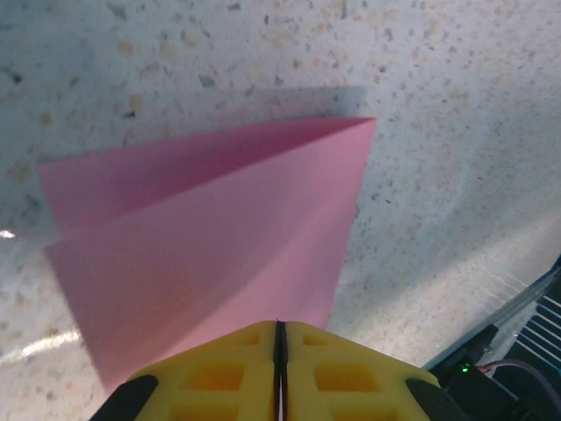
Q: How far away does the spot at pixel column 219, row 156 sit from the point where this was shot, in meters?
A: ~0.095 meters
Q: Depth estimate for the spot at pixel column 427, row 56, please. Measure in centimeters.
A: ~12.9 centimeters
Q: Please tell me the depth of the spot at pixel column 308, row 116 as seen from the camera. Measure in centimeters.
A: ~11.0 centimeters
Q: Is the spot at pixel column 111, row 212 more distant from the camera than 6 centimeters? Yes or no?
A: Yes
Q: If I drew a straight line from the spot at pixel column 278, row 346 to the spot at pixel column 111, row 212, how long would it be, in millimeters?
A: ~51 millimeters
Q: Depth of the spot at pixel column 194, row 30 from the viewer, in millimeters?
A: ~78 millimeters
